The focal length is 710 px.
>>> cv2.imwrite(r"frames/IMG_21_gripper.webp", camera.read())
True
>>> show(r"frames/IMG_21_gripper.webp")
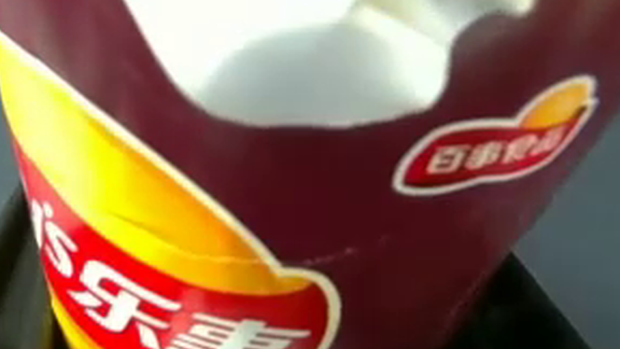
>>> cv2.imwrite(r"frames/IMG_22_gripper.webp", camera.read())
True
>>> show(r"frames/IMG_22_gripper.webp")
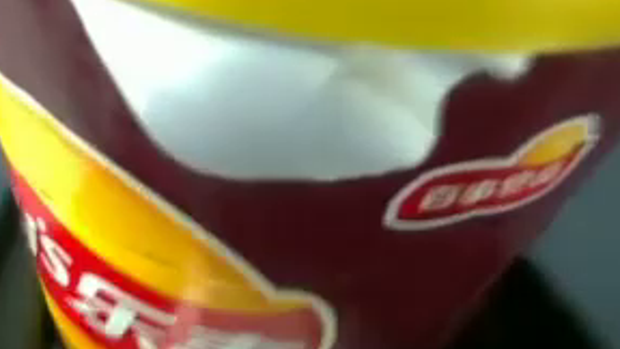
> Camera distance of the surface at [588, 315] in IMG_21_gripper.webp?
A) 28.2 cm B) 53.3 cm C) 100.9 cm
A
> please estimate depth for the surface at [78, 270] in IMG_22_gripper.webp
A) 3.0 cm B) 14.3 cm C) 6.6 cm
C
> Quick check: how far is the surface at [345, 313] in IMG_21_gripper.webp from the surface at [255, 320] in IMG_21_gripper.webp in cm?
0.9 cm.
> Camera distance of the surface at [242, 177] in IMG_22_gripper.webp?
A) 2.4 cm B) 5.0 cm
B
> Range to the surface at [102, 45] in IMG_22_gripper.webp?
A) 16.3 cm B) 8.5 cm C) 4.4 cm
C
